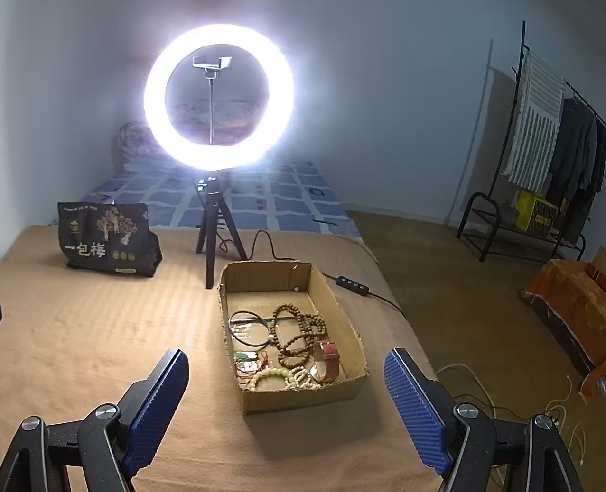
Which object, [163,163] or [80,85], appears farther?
[163,163]

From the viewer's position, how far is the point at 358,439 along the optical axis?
0.988ft

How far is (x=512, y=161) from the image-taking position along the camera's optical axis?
1.45 meters

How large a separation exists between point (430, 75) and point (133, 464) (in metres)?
2.09

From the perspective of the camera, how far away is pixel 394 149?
5.884 ft

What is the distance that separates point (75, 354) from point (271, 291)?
364 millimetres

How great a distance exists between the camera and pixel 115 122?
105.4cm

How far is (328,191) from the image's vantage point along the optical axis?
4.004 feet

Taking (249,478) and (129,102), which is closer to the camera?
(249,478)

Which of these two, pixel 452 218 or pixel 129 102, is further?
pixel 452 218

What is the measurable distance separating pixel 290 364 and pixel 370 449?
16.6cm

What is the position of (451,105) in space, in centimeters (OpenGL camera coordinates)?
(101.6, 97.3, -164.7)

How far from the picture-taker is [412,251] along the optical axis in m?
1.58

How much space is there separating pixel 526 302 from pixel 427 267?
0.65 m

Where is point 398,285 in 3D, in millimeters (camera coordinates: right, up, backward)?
(433, -172, -1260)

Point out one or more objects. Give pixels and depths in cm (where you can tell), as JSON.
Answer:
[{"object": "shallow cardboard box", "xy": [334, 319], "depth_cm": 44.7}, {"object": "red-strapped watch", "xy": [328, 359], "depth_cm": 34.4}, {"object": "black snack bag", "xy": [107, 244], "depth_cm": 48.8}, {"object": "black cord necklace", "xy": [247, 325]}, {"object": "clothes rack", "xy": [544, 171]}, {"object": "small tripod", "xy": [213, 241], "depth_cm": 52.8}]

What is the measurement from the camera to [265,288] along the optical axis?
1.735 ft

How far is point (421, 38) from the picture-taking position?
1404 millimetres
